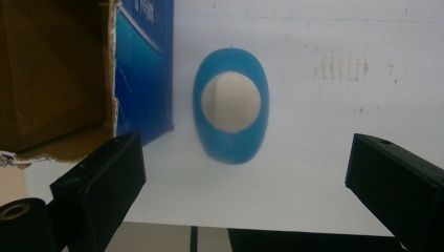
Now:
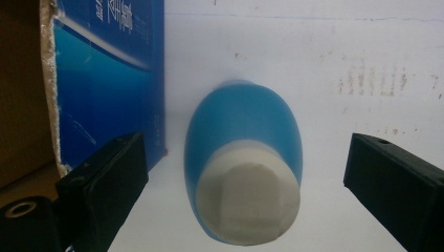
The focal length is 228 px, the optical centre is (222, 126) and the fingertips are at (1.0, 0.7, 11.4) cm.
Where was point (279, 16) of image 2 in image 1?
[264, 16]
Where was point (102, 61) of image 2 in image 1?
[136, 39]
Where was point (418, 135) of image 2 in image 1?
[380, 114]
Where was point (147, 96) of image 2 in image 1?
[160, 77]
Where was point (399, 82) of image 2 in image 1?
[362, 69]
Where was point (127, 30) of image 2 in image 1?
[150, 21]
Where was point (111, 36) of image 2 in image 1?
[142, 23]
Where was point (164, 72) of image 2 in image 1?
[173, 62]
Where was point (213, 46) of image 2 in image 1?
[211, 41]
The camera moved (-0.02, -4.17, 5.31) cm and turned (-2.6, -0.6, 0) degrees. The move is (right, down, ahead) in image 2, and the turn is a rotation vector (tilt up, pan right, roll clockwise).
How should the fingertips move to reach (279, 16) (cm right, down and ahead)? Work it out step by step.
Match in image 1: (264, 16)
Lens distortion: small
Without the rotation = (264, 16) rotated by (2.6, 0.6, 0) degrees = (267, 3)
Disparity in y = 3 - 16 = -13 px
Pixels from centre = 3 - 126 = -123 px
Depth = (focal length × move down - pixels from centre × move ahead) / disparity = (228 × (-4.17) - (-123) × 5.31) / (-13) = (-950.76 - (-653.13)) / (-13) = -297.63 / (-13) = 22.9 cm
Right of the camera = (x - centre x) × depth / focal length = (279 - 222) × 22.9 / 228 = 5.7 cm
Down from the camera = (y - centre y) × depth / focal length = (16 - 126) × 22.9 / 228 = -11.0 cm
From the fingertips = (right, down, depth) - fingertips = (5.7, -11.0, 22.9) - (1.0, 0.7, 11.4) = (4.7, -11.7, 11.5) cm
Would the fingertips close on that exact spot? no
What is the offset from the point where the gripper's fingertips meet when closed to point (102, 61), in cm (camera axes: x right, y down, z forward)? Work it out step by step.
Match in image 1: (136, 39)
Lens distortion: small
Without the rotation = (136, 39) rotated by (2.6, 0.6, 0) degrees = (137, 27)
Disparity in x = 137 - 102 = 35 px
Pixels from centre = 137 - 222 = -85 px
Depth = (focal length × move right - pixels from centre × move ahead) / disparity = (228 × (-0.02) - (-85) × 5.31) / 35 = (-4.56 - (-451.35)) / 35 = 446.79 / 35 = 12.8 cm
Right of the camera = (x - centre x) × depth / focal length = (102 - 222) × 12.8 / 228 = -6.7 cm
Down from the camera = (y - centre y) × depth / focal length = (61 - 126) × 12.8 / 228 = -3.6 cm
From the fingertips = (right, down, depth) - fingertips = (-6.7, -3.6, 12.8) - (1.0, 0.7, 11.4) = (-7.7, -4.3, 1.4) cm
Would the fingertips close on that exact spot? no
